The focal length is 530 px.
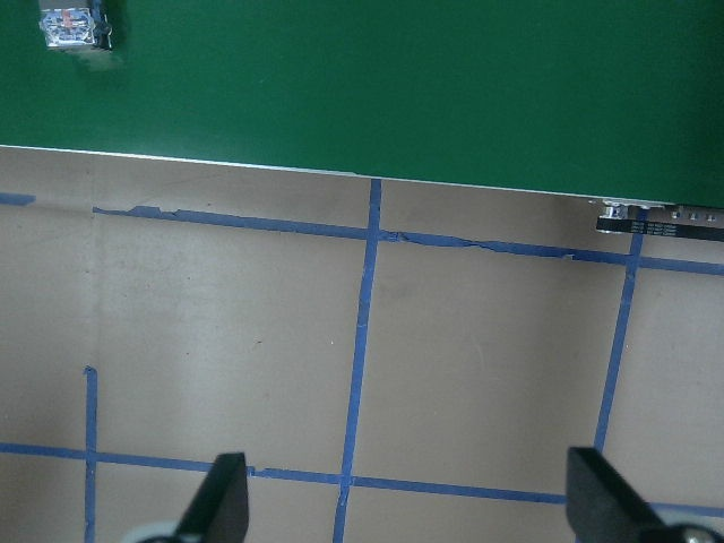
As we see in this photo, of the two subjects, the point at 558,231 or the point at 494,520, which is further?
the point at 494,520

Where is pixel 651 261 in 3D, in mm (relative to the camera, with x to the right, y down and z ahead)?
(260, -9, 477)

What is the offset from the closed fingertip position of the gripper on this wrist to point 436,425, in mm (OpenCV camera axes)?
(57, 90, 342)

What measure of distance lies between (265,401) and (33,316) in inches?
8.97

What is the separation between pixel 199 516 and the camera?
11.3 cm

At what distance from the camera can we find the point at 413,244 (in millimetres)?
475

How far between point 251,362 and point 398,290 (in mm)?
153

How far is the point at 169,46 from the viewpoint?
1.252ft

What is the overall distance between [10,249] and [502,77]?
448mm

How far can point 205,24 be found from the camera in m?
0.380

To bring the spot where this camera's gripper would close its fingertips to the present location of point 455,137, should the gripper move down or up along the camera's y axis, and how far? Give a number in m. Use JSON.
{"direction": "up", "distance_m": 0.157}

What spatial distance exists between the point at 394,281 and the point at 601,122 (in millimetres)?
211

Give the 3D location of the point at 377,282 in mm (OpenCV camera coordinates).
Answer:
(12, 10, 480)

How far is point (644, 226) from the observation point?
1.389 feet

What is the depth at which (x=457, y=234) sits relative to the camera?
473 mm

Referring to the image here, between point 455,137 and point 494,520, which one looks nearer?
point 455,137

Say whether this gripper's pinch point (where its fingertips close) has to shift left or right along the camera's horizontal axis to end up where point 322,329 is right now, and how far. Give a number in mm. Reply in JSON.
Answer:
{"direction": "left", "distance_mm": 50}

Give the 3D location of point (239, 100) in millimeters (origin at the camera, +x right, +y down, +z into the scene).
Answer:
(-92, -126, 387)

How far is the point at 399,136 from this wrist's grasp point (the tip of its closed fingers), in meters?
0.280

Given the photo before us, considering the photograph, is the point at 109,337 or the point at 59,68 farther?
the point at 109,337

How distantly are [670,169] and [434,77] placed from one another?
0.622 feet

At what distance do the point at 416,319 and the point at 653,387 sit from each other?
0.234 metres

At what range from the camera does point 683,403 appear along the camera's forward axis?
1.636 ft

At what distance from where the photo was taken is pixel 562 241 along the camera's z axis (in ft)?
1.556

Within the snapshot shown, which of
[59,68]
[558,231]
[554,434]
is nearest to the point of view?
[59,68]

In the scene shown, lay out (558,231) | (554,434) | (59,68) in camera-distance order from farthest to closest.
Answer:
(554,434) > (558,231) > (59,68)

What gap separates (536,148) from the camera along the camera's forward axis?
0.392m
